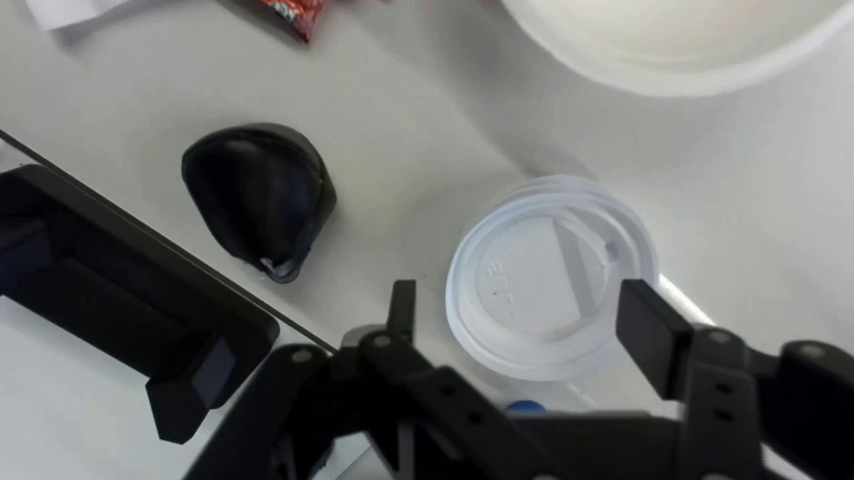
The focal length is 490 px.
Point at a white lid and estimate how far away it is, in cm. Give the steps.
Position in the image: (556, 242)
Opposite edges: (487, 366), (606, 193)
Apparent span = √((606 − 487)² + (366 − 193)²) = 210 px
True span ≈ 10.8 cm
Depth = focal length × true span ÷ apparent span = 490 × 10.8 ÷ 210 = 25.2 cm
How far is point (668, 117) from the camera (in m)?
0.22
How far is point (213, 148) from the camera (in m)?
0.18
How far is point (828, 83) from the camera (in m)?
0.22
